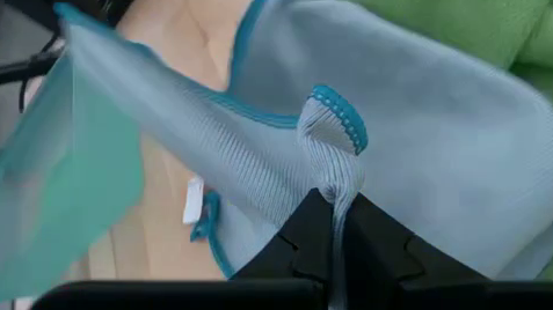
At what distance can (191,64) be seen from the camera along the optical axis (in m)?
0.355

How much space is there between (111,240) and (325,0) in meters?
0.307

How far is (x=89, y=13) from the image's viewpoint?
16.2 cm

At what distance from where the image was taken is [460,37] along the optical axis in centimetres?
14.7

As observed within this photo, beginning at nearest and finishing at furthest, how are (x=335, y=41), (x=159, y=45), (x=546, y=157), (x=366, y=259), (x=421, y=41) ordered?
(x=366, y=259), (x=546, y=157), (x=421, y=41), (x=335, y=41), (x=159, y=45)

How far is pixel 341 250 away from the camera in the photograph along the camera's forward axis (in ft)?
0.298

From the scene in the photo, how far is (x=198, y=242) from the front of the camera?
284 mm

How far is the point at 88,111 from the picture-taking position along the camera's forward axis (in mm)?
358

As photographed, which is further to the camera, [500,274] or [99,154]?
[99,154]

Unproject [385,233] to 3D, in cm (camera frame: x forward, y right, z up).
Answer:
(7.5, 2.2, -1.6)

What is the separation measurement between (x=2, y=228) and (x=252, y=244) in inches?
15.54

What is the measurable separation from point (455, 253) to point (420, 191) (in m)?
0.029

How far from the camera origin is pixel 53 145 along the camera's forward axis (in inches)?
19.78

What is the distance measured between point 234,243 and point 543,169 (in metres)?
0.187

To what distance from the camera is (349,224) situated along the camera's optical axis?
8.3 cm

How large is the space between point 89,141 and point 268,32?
23.9 centimetres

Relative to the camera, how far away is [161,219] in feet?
1.061

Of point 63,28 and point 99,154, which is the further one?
point 99,154

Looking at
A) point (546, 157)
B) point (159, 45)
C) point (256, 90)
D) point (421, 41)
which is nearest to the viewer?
point (546, 157)

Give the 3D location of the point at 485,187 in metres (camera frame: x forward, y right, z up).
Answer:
(0.142, 0.081, -0.013)

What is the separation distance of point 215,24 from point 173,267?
21.4cm

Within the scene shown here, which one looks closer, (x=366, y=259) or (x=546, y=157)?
(x=366, y=259)

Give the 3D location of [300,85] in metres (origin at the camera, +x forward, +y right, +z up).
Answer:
(0.197, 0.013, 0.037)
